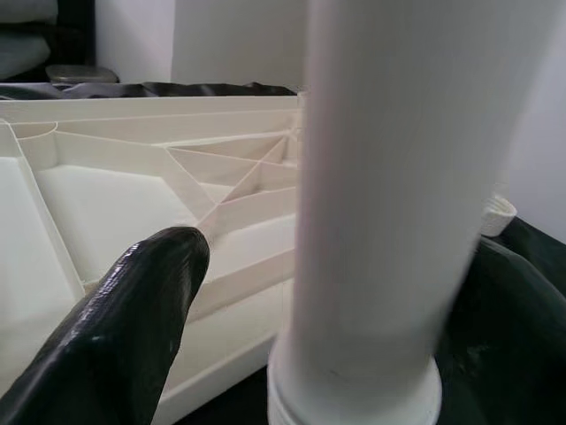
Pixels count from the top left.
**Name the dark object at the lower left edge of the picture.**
A black gripper finger

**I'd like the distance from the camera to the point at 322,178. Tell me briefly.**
About 2.5 inches from the camera.

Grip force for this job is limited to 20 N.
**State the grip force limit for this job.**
The grip force limit is 20 N.

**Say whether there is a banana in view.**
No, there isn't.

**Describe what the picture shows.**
A white cylinder stands between two black gripper fingers, with a cream-white ribbed panel behind it and a dark crumpled material further back.

